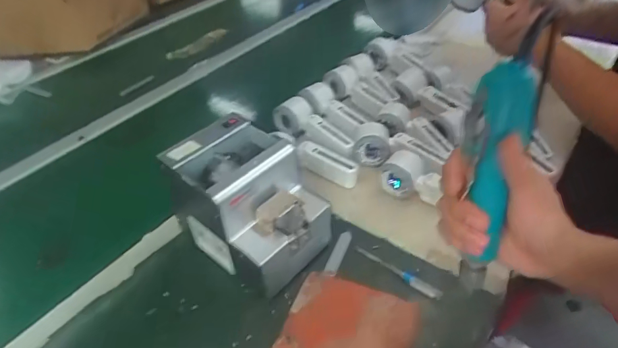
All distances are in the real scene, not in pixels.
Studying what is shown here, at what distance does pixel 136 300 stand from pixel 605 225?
0.661 m

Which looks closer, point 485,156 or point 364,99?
point 485,156

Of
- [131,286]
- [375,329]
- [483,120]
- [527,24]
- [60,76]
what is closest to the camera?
[483,120]

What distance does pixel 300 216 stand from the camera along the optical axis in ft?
1.629

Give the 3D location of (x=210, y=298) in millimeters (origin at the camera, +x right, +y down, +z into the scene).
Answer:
(-124, 157, 511)

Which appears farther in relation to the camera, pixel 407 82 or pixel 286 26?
pixel 286 26

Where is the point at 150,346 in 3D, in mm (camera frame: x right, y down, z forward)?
(-183, 198, 467)

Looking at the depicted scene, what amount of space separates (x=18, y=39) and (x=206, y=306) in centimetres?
107.9

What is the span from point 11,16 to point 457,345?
4.212ft

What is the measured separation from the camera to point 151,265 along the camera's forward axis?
0.543 metres

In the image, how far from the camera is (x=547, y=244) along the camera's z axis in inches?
13.34

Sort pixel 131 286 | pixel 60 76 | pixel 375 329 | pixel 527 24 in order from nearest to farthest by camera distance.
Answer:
pixel 375 329 → pixel 131 286 → pixel 527 24 → pixel 60 76

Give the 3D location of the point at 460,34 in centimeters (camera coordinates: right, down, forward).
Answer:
(37.6, -34.5, 100.3)

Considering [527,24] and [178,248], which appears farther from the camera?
[527,24]

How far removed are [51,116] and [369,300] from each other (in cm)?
96.3

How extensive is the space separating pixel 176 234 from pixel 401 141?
0.381 metres

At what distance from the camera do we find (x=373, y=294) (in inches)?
18.35

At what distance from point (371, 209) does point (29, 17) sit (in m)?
1.056

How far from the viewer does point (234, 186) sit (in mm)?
457

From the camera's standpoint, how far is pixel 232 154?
1.795 ft

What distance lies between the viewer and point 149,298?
506 millimetres

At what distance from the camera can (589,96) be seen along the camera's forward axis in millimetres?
677

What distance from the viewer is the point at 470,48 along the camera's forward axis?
935 millimetres
